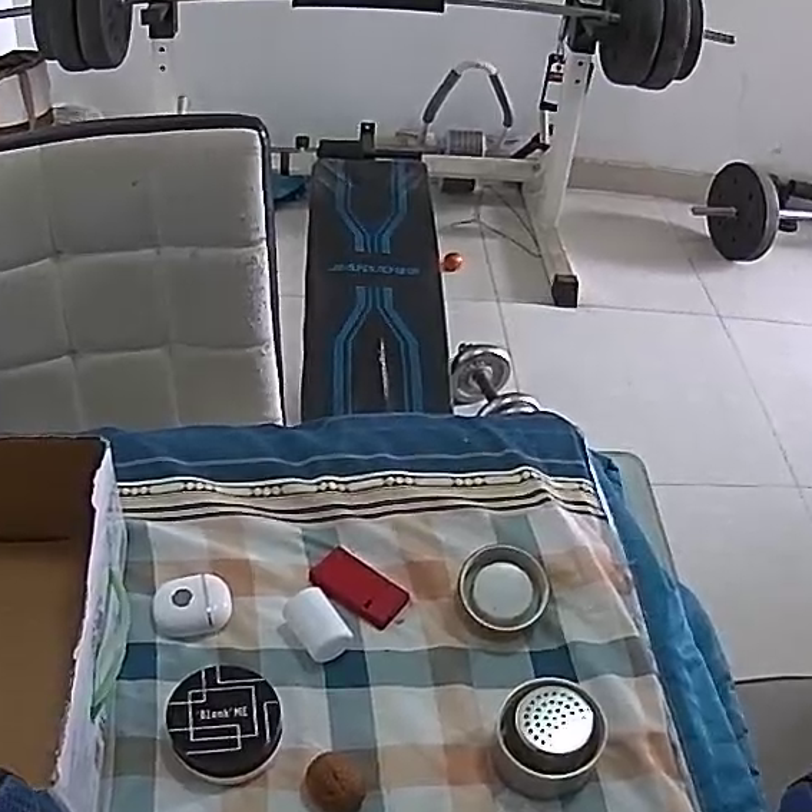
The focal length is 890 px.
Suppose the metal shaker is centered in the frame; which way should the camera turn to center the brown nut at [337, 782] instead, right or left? Left
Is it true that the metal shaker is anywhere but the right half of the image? No
